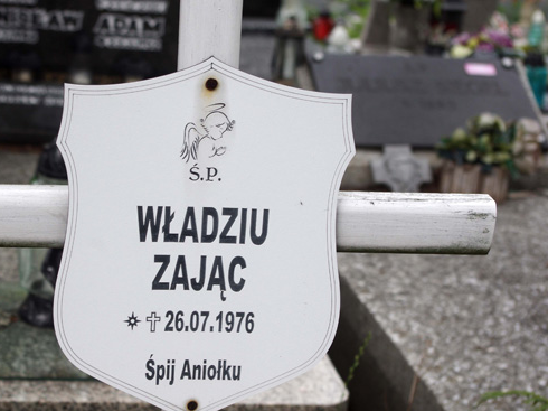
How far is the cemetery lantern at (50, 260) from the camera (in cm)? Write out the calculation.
Edge pixels: (55, 140), (33, 325)
Actual size ≈ 35.6 cm
Size in pixels = √((55 − 33)² + (325 − 140)²) = 186 px
Focal length ≈ 1190 px
Depth = focal length × actual size / size in pixels = 1190 × 35.6 / 186 = 227.8 cm
